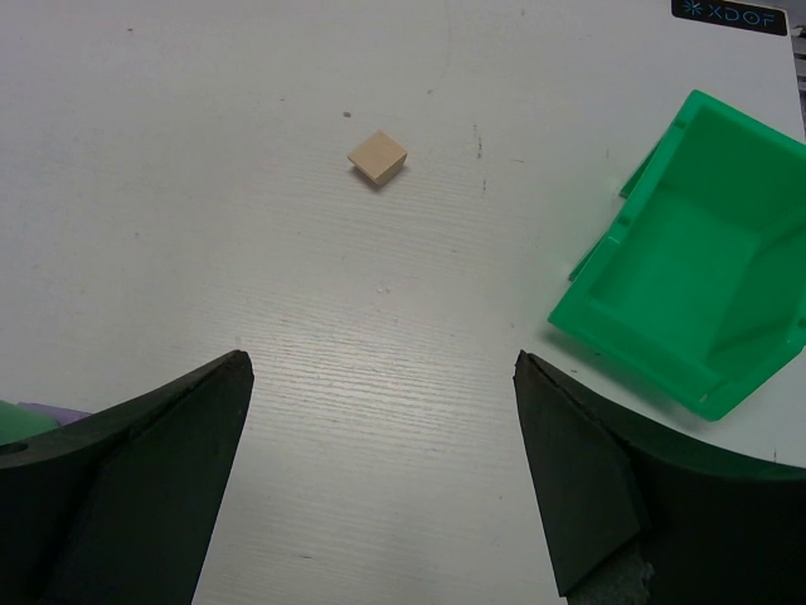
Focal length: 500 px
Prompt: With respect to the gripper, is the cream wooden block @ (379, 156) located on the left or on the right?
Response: left

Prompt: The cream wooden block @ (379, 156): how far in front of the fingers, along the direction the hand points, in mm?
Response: 241mm

